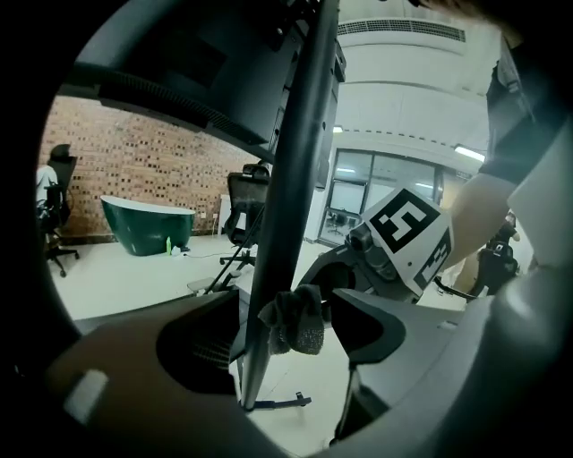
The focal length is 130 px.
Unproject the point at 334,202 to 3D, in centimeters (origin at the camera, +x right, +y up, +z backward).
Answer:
(133.2, 64.1, -356.8)

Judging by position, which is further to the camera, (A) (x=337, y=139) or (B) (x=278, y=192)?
(A) (x=337, y=139)

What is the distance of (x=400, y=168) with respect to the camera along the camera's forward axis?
261.8 centimetres

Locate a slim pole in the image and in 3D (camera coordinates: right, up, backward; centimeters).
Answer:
[291, 180], at (0.5, 4.5, -12.9)

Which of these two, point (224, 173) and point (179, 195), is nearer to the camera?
point (179, 195)

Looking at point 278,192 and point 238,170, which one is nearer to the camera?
point 278,192

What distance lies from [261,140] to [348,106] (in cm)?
303.1

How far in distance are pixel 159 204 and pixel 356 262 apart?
252.5 centimetres

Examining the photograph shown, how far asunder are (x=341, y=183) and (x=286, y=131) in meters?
3.750

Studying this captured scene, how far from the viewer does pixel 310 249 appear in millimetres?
3108

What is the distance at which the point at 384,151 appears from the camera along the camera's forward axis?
2685 mm

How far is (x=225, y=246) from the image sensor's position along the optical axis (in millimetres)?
2151

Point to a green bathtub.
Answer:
(148,224)

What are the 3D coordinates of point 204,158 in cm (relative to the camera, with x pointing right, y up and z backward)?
(-142.8, 118.4, -203.5)

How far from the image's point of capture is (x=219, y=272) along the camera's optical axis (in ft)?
4.618

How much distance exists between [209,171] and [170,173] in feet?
2.289

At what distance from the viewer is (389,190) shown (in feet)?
9.202

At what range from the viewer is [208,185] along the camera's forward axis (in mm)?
2233

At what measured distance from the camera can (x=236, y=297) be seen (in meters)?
0.083
